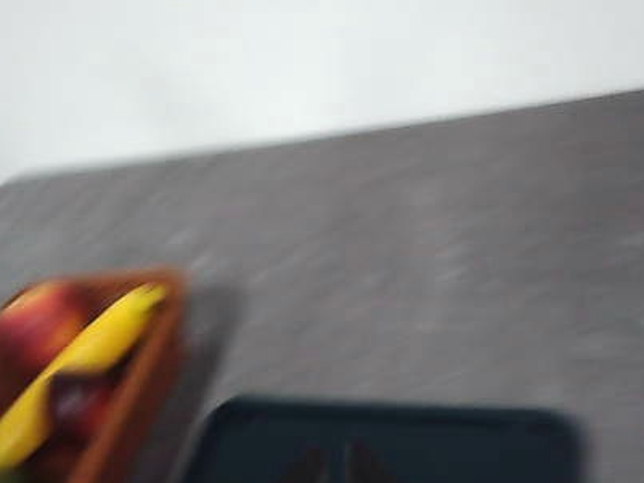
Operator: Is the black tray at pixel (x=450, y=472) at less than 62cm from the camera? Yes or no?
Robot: yes
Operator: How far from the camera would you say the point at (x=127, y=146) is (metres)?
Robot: approx. 0.919m
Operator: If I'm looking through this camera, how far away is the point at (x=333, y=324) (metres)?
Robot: approx. 0.579m
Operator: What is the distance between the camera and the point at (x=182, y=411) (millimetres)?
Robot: approx. 567mm
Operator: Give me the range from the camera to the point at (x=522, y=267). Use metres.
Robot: approx. 0.553m
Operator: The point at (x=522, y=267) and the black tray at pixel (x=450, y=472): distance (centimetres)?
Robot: approx. 18.4cm
